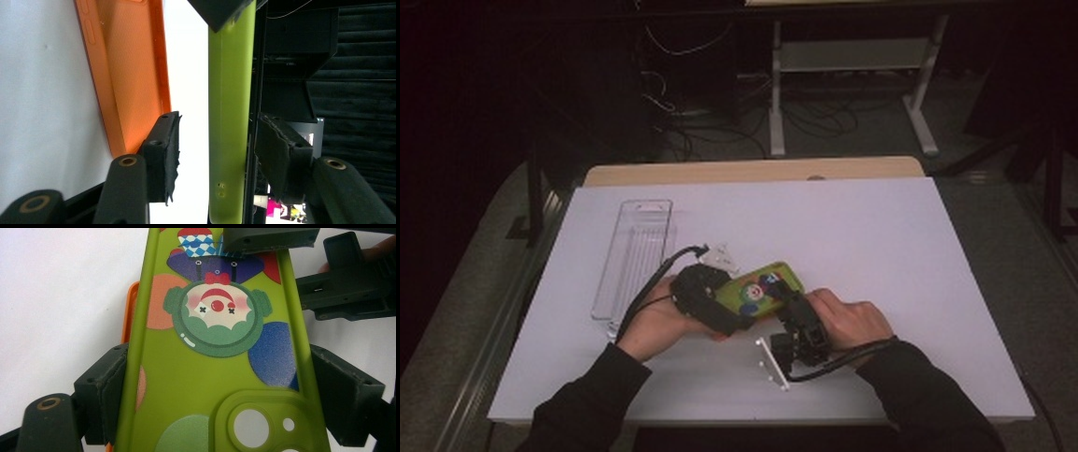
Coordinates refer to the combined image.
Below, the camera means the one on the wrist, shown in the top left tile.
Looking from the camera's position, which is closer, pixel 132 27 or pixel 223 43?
pixel 223 43

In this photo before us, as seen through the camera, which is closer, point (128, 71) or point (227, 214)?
point (227, 214)

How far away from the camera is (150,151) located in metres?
0.070

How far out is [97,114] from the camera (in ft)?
0.414

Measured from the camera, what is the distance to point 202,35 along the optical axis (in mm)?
336

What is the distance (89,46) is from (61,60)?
0.016 m

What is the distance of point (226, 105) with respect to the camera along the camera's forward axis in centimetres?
7.5

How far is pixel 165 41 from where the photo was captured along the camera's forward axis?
0.597 ft

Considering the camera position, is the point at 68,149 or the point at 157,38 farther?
the point at 157,38

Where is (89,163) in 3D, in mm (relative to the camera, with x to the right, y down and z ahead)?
(-65, 31, 123)

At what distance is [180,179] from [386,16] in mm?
2233

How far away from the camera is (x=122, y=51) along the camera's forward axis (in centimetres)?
14.2

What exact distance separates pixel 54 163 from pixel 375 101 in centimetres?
216.9

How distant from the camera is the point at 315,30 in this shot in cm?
121.0

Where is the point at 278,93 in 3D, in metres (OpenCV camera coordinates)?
(0.632, -0.141, 1.583)

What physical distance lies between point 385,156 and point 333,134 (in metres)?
0.426

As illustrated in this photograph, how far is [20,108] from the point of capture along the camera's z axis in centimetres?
8.5
